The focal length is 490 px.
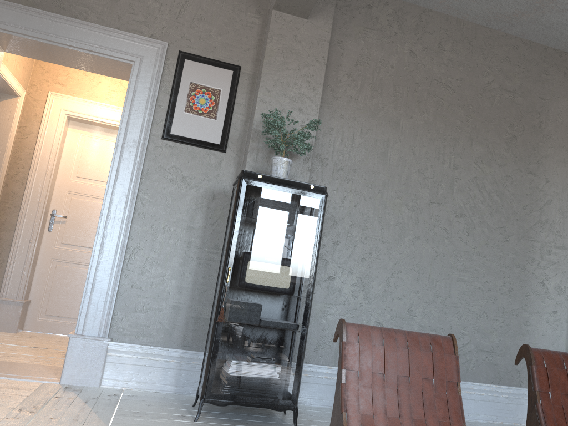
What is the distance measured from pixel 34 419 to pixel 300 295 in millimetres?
1499

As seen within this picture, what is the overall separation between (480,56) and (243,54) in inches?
81.5

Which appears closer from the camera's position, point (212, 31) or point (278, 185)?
point (278, 185)

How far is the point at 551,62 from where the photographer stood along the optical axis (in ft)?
14.6

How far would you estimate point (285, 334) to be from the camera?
293 cm

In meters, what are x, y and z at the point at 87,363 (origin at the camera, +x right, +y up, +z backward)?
(-1.39, -0.96, -3.15)

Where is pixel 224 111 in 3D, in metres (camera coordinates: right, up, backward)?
(-0.59, 0.75, -3.61)

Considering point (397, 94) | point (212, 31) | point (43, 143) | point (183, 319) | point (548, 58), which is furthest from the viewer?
point (43, 143)

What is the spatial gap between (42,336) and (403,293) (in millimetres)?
3451

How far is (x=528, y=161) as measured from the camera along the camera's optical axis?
14.0 ft

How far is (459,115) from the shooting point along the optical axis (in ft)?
13.6

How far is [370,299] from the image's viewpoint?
3750 mm

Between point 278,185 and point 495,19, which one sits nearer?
point 278,185

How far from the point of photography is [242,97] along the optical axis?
366 cm

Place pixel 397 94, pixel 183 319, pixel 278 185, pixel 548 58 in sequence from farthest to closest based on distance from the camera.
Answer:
pixel 548 58 > pixel 397 94 > pixel 183 319 > pixel 278 185

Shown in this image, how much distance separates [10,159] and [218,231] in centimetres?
272

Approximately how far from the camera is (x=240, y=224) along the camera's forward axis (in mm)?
2929

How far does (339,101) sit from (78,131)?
9.77 feet

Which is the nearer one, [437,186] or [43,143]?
[437,186]

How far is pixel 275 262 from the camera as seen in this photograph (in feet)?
9.72

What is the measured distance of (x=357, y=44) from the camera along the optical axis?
3966 millimetres

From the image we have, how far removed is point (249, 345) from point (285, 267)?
50 cm

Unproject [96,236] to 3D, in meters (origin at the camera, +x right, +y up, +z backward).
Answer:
(-1.40, -0.16, -3.30)
